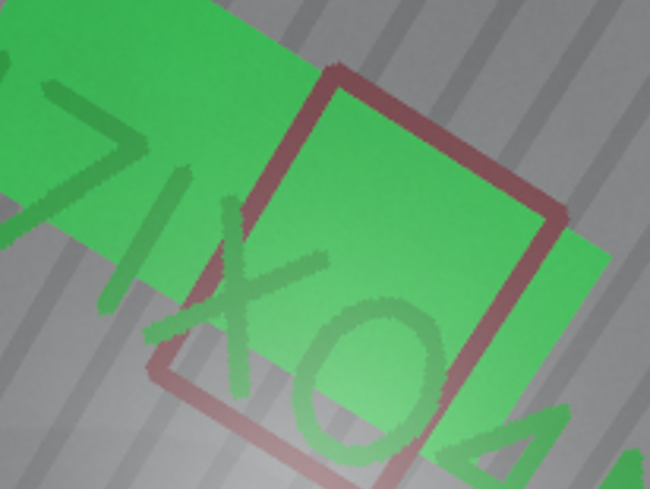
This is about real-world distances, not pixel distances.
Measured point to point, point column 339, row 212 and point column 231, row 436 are 3.1 cm apart.
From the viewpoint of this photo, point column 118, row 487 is 15.5 cm away.
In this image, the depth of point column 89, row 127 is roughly 15.1 cm.
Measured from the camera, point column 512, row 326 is 14.6 cm away.
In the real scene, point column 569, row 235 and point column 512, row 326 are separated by 1.3 cm, point to point.
